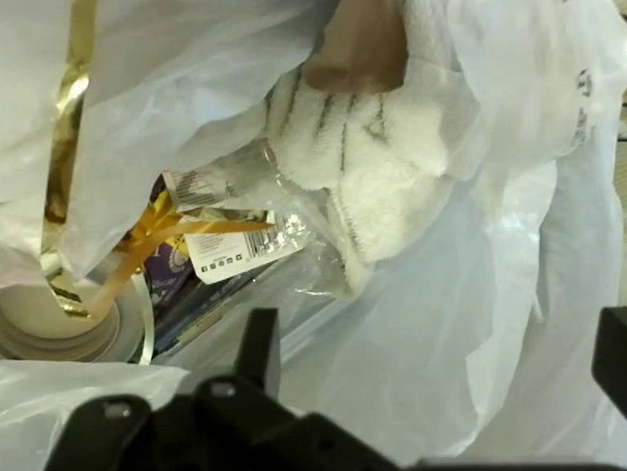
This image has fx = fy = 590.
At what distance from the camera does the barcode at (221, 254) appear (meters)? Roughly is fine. Close to 0.33 meters.
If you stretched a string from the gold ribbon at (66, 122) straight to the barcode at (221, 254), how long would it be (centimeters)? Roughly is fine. approx 16 centimeters
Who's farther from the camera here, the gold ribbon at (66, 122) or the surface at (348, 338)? The surface at (348, 338) is deeper.
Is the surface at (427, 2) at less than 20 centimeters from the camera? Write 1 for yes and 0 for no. 0
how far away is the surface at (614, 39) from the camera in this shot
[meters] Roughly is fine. Maybe 0.22 meters.
